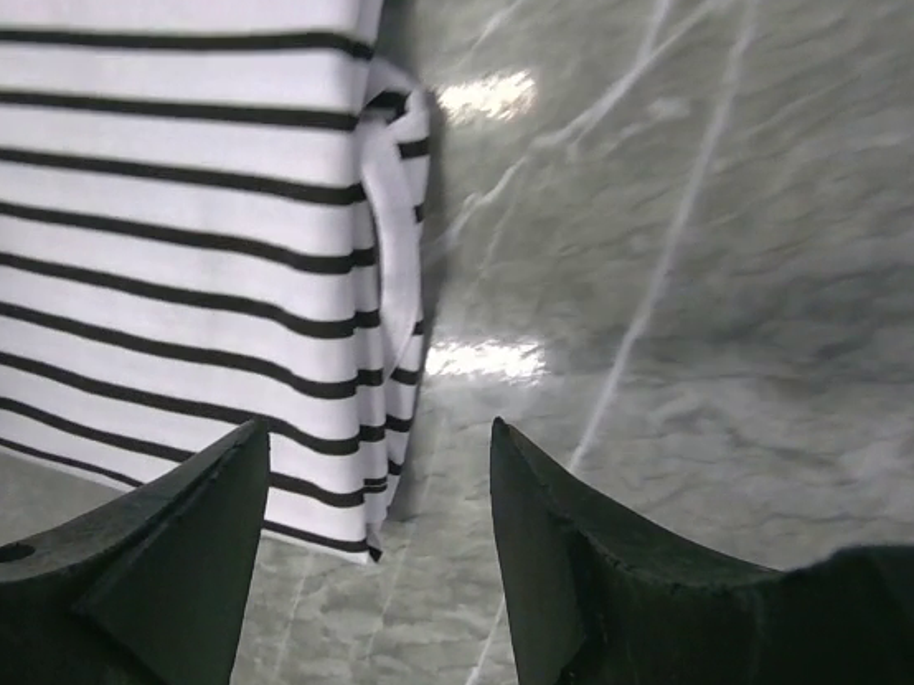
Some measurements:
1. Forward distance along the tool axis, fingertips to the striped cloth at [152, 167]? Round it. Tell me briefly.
Around 9 cm to go.
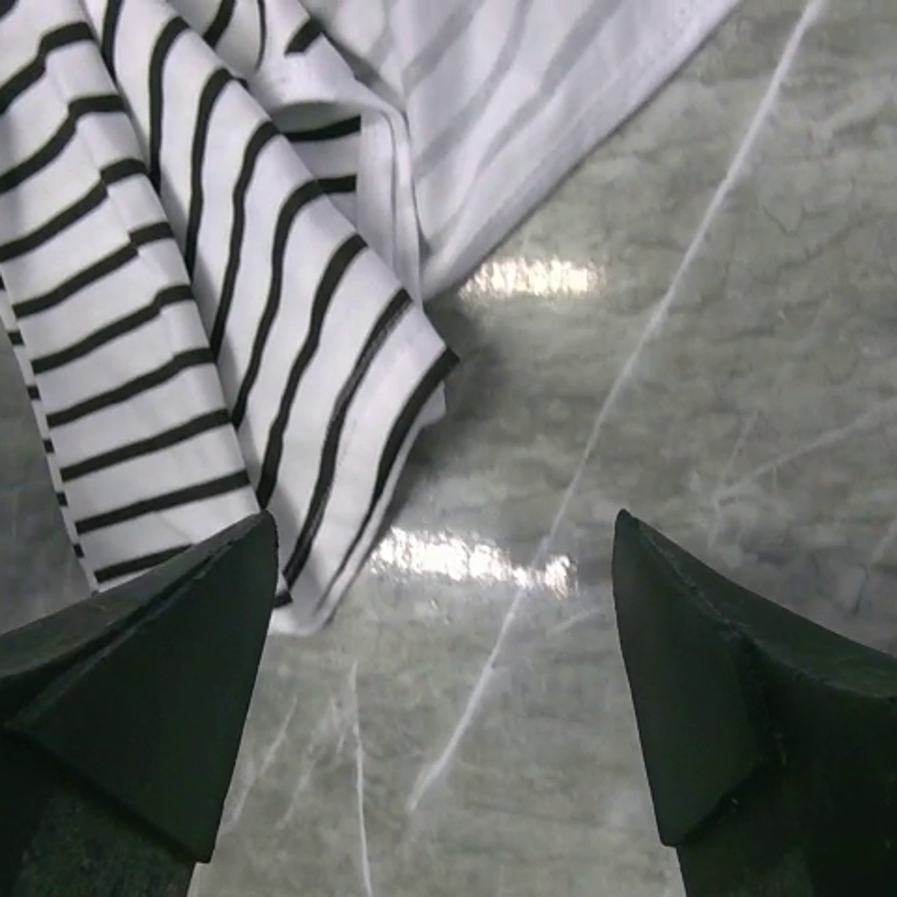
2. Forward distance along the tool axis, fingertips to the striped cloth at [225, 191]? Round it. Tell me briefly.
Around 10 cm to go.
